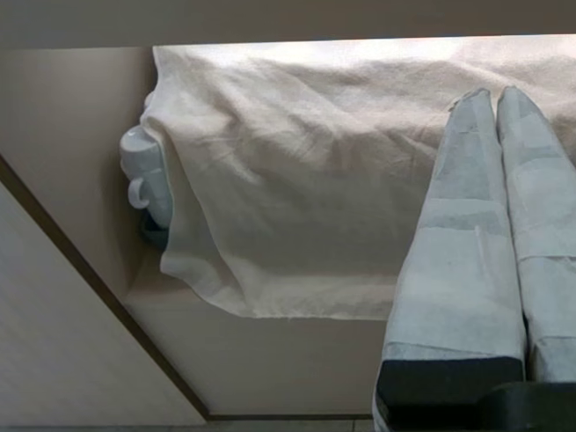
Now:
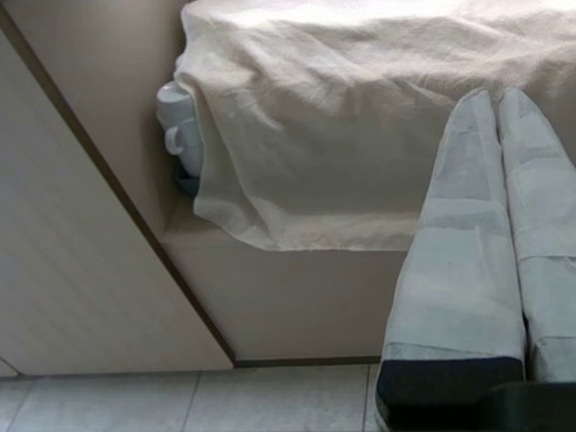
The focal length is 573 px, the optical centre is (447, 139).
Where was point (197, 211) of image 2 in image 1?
[164, 269]
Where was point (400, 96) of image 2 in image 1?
[394, 151]
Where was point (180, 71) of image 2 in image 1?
[147, 114]
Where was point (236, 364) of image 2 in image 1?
[209, 418]
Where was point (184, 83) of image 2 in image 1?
[151, 128]
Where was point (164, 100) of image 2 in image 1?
[128, 149]
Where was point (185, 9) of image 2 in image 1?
[156, 46]
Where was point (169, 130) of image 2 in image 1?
[133, 182]
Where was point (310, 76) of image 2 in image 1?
[294, 124]
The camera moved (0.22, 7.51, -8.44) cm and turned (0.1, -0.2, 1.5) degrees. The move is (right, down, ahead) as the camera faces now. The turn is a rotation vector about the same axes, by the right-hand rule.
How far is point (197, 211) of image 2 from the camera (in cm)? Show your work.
Same point in image 1: (164, 269)
Lens distortion: small
Corrected for the turn = (164, 269) rotated by (-0.1, 0.2, -1.5) degrees = (170, 277)
Parallax in y = 277 - 211 = 66 px
Pixels from centre = 277 - 139 = 138 px
Depth = (focal length · move down - pixels from centre · move ahead) / parallax = (573 · 7.51 - 138 · (-8.44)) / 66 = (4303.23 - (-1164.72)) / 66 = 5467.95 / 66 = 82.8 cm
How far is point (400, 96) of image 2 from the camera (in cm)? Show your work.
Same point in image 1: (394, 151)
Lens distortion: small
Corrected for the turn = (394, 151) rotated by (-0.1, 0.2, -1.5) degrees = (396, 153)
Parallax in y = 153 - 96 = 57 px
Pixels from centre = 153 - 139 = 14 px
Depth = (focal length · move down - pixels from centre · move ahead) / parallax = (573 · 7.51 - 14 · (-8.44)) / 57 = (4303.23 - (-118.16)) / 57 = 4421.39 / 57 = 77.6 cm
